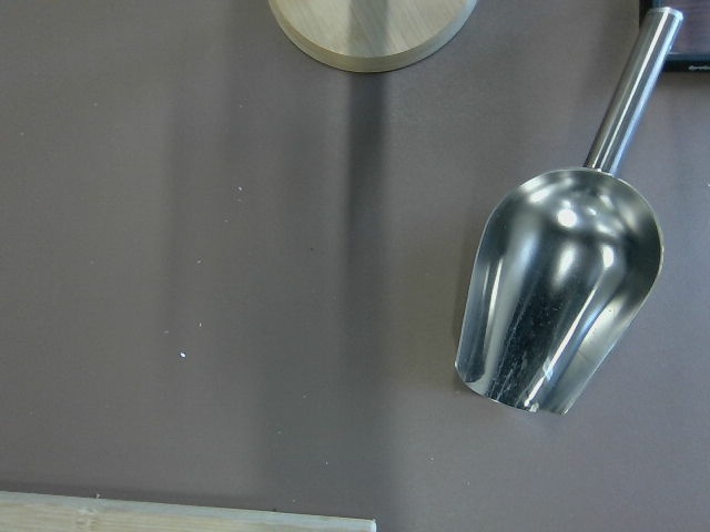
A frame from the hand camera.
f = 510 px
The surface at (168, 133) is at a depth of 36.2 cm.
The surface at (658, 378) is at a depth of 31.7 cm.
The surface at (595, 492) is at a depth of 31.6 cm.
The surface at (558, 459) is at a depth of 32.0 cm.
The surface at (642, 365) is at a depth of 31.9 cm.
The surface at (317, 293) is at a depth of 34.2 cm.
